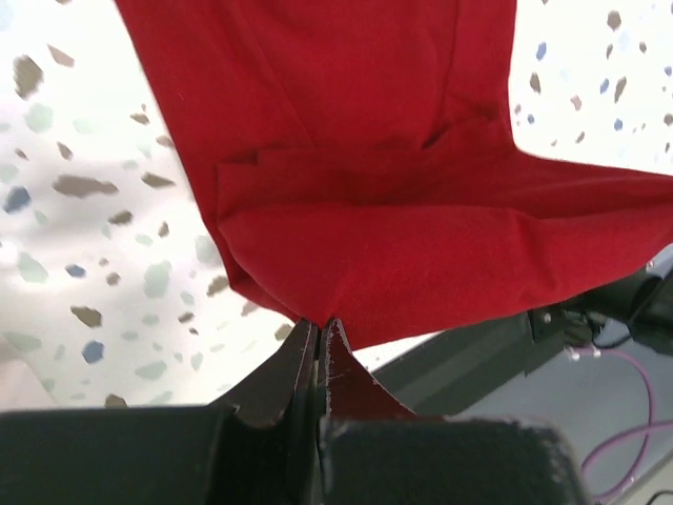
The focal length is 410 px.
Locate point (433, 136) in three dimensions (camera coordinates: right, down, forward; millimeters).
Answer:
(70, -92, 315)

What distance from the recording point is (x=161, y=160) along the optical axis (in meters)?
0.25

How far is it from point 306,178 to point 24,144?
15.7 centimetres

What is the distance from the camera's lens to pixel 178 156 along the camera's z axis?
253 millimetres

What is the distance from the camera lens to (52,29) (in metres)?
0.21

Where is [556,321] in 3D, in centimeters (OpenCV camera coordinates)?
(24.6, 7.5, 46.9)

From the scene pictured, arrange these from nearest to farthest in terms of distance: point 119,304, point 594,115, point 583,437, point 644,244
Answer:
point 644,244
point 119,304
point 594,115
point 583,437

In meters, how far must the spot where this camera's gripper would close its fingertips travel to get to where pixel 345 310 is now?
0.01

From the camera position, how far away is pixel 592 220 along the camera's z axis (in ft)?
0.68

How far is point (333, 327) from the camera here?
127mm

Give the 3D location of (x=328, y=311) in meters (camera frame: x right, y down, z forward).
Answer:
(-0.005, 0.020, 0.148)

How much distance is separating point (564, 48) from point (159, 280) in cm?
39.2

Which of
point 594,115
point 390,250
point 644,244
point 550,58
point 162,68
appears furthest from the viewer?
point 594,115

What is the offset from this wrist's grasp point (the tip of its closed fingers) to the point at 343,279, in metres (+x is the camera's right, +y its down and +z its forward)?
(0.008, -0.016, 0.006)

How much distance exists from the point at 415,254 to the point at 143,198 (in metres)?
0.18

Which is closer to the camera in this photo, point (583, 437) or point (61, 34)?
point (61, 34)

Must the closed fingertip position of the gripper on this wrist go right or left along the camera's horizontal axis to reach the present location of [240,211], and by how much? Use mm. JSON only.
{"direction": "left", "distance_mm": 56}

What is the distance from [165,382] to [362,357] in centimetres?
16.4

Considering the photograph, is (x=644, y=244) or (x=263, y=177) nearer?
(x=644, y=244)

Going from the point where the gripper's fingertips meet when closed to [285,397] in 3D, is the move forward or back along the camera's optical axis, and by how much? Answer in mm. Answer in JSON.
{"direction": "back", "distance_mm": 71}

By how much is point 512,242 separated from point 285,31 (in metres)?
0.19

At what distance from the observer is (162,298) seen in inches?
10.82

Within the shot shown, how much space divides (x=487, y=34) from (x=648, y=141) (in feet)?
0.94

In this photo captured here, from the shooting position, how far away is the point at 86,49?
0.22 metres

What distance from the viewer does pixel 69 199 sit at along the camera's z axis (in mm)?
234

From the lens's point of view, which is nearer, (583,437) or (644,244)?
(644,244)

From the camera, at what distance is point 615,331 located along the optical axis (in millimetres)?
490
